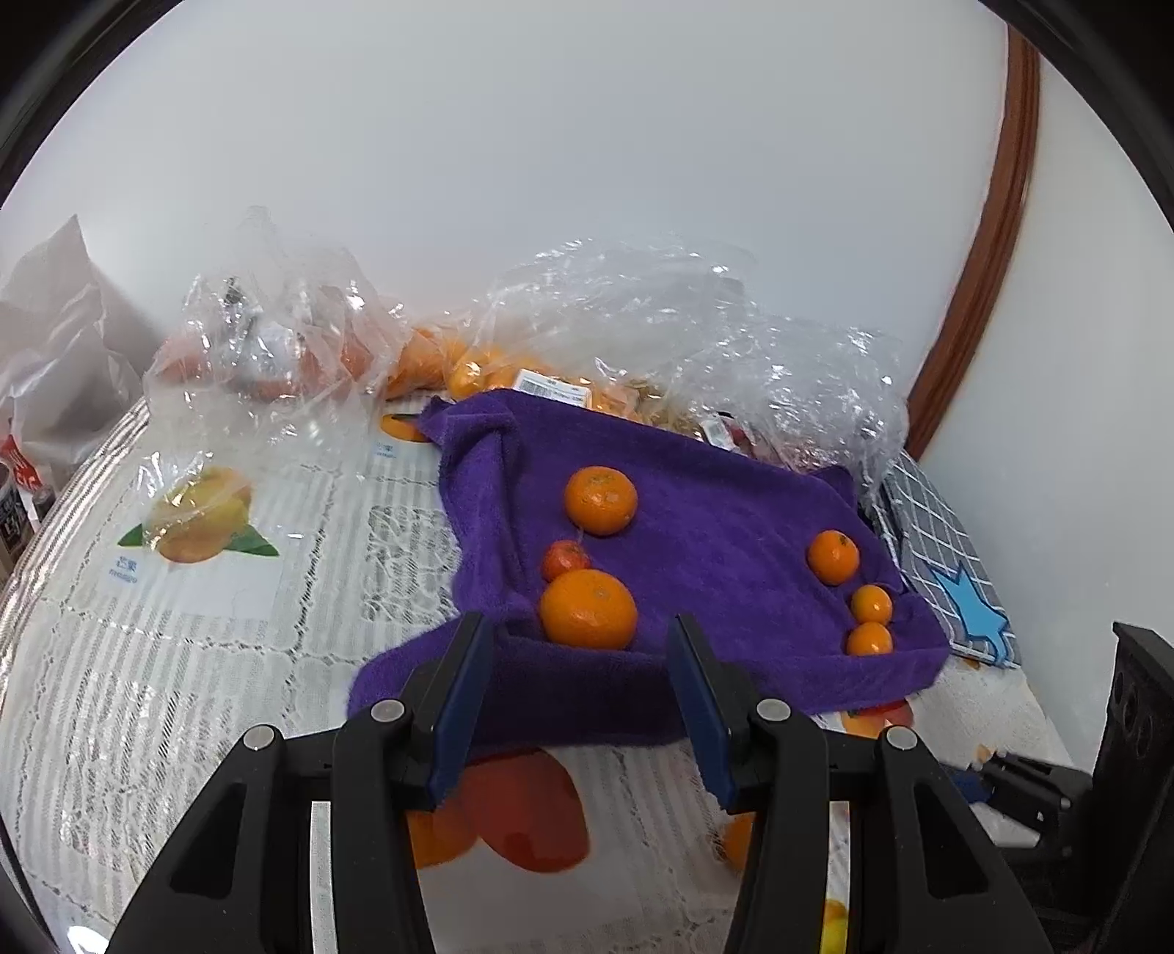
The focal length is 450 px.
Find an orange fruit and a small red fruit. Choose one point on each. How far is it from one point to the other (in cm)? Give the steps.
Orange fruit: at (596, 498), depth ≈ 24.6 cm
Small red fruit: at (564, 555), depth ≈ 21.0 cm
Offset across the image ≈ 3.2 cm
Depth offset = 24.6 − 21.0 = 3.6 cm
Total distance = √(offset across the image² + depth offset²) = √(3.2² + 3.6²) = 4.8 cm
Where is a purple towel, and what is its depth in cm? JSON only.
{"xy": [723, 528], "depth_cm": 31.9}
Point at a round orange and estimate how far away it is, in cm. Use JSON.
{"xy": [833, 558], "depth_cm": 29.6}
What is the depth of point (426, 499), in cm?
24.0
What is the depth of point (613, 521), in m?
0.25
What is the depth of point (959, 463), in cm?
55.0
